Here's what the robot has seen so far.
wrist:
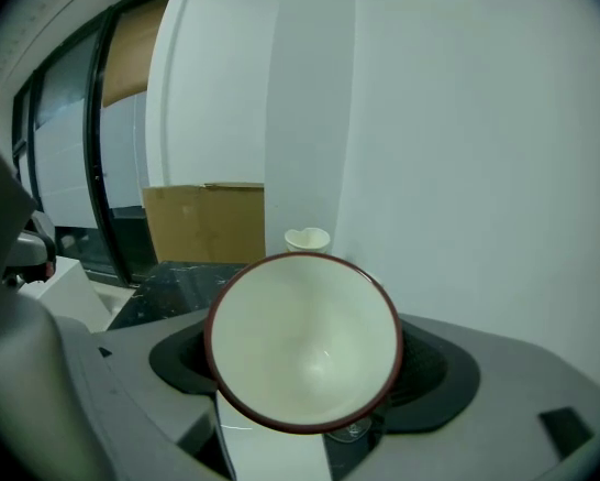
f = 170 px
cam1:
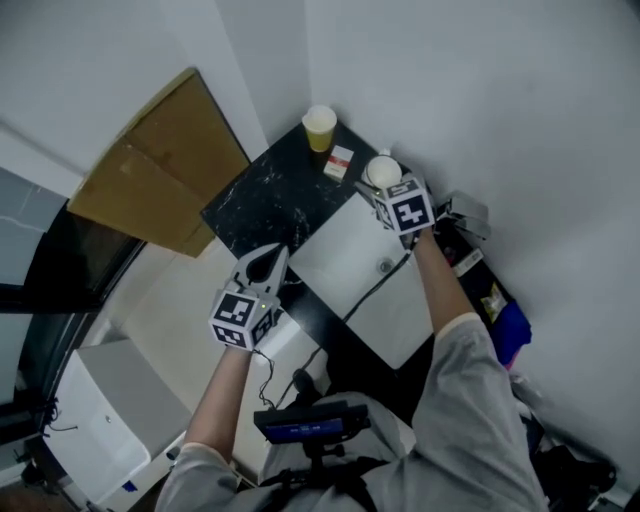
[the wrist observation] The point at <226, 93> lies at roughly 0.510 m from the camera.
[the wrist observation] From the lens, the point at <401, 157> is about 0.197 m away.
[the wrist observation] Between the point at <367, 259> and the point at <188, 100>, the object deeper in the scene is the point at <188, 100>.
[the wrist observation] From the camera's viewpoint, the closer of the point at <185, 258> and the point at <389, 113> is the point at <389, 113>.
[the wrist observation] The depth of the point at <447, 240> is 0.140 m.
